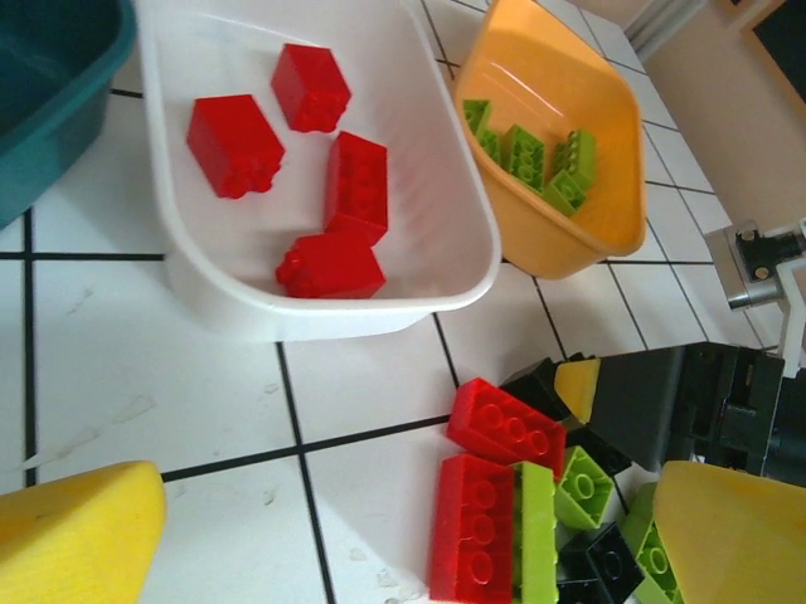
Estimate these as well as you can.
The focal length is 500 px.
what sideways move puts the gripper in line with the white tub at column 203, row 47 (cm)? Return JSON. Count right as positive.

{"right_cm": -12.2}

what sideways move puts the gripper in line with the dark teal tub at column 63, row 47 (cm)? Return JSON. Count right as positive.

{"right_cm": -16.3}

what sideways move puts the gripper in line with the red lego at column 236, row 147 (cm)? Return JSON. Positive means right.

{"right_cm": -8.3}

The dark teal tub at column 63, row 47 - up or down from the gripper axis in the wrist image? Return JSON.

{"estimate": "up"}

How far should the end effector advance along its axis to be level with the white tub at column 203, row 47 (cm)? Return JSON.

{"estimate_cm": 26.6}

How far forward is the red lego at column 236, row 147, measured from the fingertips along where the gripper points (cm)? Return JSON.

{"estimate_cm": 18.1}

